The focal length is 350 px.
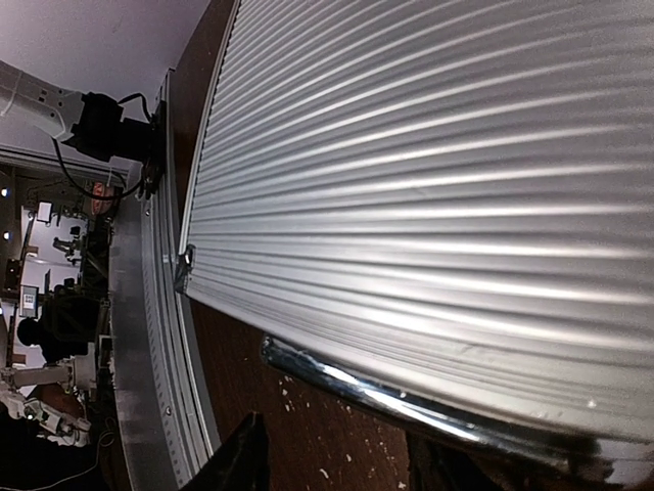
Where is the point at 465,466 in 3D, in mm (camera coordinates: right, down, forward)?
(29, 48, 60)

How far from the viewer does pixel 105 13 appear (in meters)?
0.439

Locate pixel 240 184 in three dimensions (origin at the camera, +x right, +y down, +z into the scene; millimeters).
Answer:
(-27, -17, 98)

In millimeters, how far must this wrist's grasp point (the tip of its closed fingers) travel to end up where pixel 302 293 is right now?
51

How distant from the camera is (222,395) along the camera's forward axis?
0.224 m

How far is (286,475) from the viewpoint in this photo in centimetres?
16.0

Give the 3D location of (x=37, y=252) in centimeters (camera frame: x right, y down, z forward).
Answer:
(-315.6, 9.3, 277.8)

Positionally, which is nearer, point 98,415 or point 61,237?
point 98,415

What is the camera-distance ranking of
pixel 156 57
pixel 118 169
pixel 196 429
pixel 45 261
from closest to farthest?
1. pixel 196 429
2. pixel 156 57
3. pixel 118 169
4. pixel 45 261

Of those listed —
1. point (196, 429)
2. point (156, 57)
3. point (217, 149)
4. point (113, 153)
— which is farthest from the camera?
point (156, 57)

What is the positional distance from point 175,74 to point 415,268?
0.638m

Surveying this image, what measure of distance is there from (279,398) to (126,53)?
687 mm

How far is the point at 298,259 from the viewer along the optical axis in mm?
72

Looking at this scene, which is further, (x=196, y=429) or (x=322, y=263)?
(x=196, y=429)

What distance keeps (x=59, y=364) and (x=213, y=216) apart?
1.132 metres

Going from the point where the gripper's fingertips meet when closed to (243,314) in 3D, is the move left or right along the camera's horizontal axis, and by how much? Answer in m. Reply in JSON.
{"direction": "left", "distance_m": 0.024}

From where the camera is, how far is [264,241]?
8.3cm

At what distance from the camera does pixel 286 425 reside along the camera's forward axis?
0.543ft

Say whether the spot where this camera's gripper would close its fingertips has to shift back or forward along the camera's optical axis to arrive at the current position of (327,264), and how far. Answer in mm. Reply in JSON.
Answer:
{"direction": "back", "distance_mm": 27}

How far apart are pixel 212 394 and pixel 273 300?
20.5 centimetres

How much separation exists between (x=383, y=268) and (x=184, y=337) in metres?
0.290

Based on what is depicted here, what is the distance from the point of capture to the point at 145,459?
0.407 meters

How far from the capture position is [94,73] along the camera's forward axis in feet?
1.737

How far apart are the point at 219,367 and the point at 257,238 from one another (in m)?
0.181

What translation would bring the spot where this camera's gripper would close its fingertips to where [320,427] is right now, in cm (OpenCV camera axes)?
(-0.7, 3.1, 5.4)

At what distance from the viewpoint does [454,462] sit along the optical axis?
6.2 centimetres

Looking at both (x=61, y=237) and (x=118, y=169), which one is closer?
(x=118, y=169)
